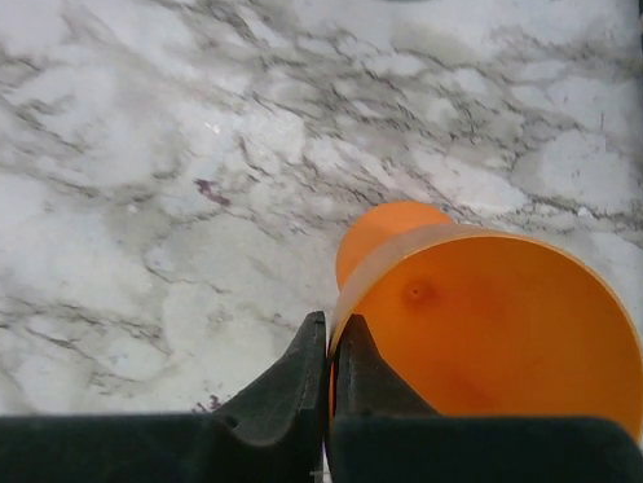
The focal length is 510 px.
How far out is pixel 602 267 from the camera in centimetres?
30.3

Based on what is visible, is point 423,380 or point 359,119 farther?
point 359,119

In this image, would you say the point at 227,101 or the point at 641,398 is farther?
the point at 227,101

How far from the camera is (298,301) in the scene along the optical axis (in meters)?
0.32

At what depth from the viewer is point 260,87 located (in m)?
0.32

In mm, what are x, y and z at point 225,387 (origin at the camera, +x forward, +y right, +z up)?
(321, -60, -92)

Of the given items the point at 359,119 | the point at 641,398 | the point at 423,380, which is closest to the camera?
the point at 641,398

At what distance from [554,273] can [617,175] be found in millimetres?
202

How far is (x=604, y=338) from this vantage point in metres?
0.14

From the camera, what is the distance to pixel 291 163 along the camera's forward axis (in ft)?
1.04

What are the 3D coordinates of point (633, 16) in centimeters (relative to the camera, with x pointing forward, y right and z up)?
(29.9, 19.2, 13.9)

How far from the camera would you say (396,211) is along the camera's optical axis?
0.29 metres

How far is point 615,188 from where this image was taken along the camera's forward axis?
0.990 ft

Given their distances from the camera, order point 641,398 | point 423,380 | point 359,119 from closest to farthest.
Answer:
point 641,398 < point 423,380 < point 359,119

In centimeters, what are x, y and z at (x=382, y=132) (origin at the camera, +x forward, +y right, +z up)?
(31.1, 3.8, 6.6)

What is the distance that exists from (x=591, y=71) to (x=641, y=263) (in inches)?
4.84

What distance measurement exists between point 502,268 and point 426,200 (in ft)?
0.50

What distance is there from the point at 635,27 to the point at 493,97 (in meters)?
0.10

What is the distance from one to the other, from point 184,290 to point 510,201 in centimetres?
21.0

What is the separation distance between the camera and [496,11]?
0.30 m

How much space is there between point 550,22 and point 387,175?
13.7cm

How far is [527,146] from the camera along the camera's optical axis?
30.5cm
